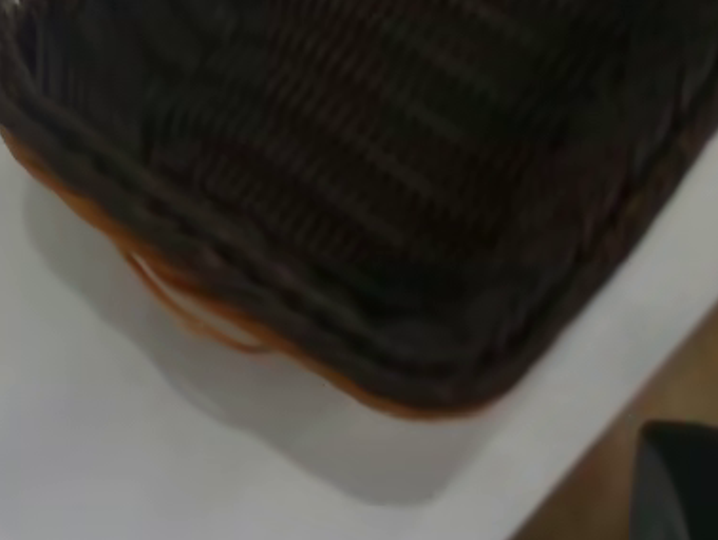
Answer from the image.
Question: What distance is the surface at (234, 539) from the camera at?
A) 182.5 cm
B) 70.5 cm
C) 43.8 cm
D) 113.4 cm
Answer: C)

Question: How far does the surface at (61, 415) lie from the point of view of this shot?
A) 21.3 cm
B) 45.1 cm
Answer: B)

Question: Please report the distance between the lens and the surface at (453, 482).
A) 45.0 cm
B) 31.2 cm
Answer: A)

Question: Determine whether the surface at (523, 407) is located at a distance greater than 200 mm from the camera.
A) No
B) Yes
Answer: B)

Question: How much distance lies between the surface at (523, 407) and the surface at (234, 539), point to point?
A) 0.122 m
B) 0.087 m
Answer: A)

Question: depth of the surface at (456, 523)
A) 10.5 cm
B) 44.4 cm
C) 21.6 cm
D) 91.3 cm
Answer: B)

